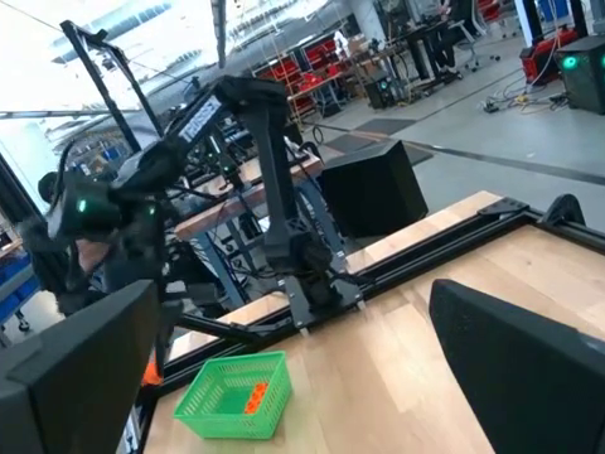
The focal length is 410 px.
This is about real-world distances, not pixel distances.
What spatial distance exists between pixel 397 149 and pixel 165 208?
2.241m

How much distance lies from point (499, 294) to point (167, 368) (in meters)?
0.571

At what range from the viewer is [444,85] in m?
5.916

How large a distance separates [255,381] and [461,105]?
506.8 centimetres

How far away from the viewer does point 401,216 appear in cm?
255.7

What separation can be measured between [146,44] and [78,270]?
4.789 meters

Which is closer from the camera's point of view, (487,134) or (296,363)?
(296,363)

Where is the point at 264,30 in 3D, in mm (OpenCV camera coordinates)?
(-481, -2419, 4948)

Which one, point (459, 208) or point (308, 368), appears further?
point (459, 208)

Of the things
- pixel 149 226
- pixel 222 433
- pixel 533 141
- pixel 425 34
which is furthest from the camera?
pixel 425 34

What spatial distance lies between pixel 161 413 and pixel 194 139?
17.84 inches

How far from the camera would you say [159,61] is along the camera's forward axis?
14.924 feet

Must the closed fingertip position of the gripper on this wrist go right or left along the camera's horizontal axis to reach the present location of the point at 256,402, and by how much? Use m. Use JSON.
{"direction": "left", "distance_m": 0.064}

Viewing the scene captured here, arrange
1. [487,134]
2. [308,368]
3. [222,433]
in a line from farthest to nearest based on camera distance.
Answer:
[487,134], [308,368], [222,433]

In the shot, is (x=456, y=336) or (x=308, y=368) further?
(x=308, y=368)

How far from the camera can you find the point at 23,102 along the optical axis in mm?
4044

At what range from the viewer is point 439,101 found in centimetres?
538.4

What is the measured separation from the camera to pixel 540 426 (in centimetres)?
7.5

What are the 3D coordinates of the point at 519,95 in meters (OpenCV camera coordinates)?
(2.086, -1.273, 4.098)

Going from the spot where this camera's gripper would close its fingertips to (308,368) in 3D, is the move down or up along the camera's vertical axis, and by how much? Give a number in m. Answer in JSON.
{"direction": "down", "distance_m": 0.194}

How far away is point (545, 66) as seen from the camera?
3.986 metres

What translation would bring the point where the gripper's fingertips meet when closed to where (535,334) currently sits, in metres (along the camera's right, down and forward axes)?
(0.041, 0.002, -0.034)

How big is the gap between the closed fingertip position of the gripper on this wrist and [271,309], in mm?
710

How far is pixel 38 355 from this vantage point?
60 mm

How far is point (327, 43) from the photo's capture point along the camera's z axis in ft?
17.917

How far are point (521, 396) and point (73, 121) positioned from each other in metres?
5.230

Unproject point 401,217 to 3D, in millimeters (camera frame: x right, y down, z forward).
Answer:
(598, -59, 2561)
